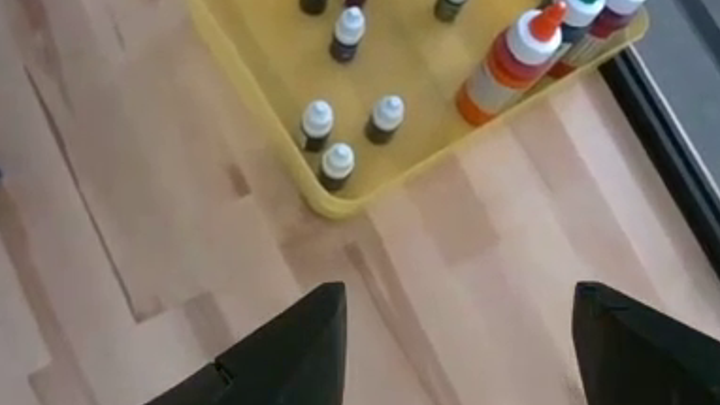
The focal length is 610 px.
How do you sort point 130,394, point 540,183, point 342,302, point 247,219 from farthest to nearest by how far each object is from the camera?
point 540,183 > point 247,219 > point 130,394 > point 342,302

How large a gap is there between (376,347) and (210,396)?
1.003 ft

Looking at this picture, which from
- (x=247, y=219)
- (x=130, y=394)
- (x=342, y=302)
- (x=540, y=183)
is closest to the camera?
(x=342, y=302)

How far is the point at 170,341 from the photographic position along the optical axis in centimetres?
34.6

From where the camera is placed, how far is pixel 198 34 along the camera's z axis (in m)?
0.401

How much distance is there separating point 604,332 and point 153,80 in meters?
0.349

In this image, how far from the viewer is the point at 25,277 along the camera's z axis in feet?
1.123

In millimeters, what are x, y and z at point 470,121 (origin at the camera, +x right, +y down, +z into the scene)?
(76, -55, 415)

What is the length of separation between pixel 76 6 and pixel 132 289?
18.0 cm

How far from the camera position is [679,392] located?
7.2 centimetres

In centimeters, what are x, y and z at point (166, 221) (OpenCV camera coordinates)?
(-11.0, 1.1, 36.4)

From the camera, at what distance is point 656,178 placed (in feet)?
1.419

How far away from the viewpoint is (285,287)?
14.37 inches

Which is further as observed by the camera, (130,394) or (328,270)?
(328,270)

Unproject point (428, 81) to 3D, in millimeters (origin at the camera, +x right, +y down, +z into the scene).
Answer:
(48, -83, 421)

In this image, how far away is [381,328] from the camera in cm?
36.8

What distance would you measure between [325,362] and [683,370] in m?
0.046

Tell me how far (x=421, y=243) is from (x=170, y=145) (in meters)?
0.163

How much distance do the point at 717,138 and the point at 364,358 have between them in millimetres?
1521

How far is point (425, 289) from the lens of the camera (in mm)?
379

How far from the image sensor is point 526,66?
0.345 metres

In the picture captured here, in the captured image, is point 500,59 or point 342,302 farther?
point 500,59

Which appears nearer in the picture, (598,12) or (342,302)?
(342,302)
